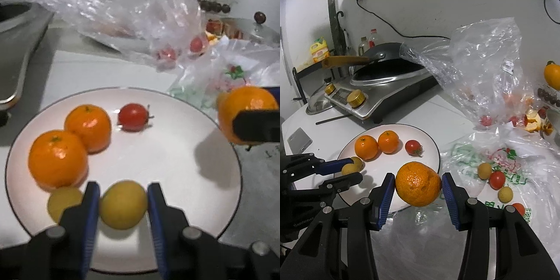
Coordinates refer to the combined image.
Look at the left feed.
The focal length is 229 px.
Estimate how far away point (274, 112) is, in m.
0.102
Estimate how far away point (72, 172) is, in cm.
15.0
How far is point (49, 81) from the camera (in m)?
0.304
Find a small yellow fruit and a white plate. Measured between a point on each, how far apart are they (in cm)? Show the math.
Small yellow fruit: at (123, 204), depth ≈ 10.7 cm
White plate: at (183, 160), depth ≈ 19.4 cm
Difference across the image ≈ 5.4 cm
Depth difference = 19.4 - 10.7 = 8.7 cm
Distance = √(difference across the image² + depth difference²) = √(5.4² + 8.7²) = 10.2 cm
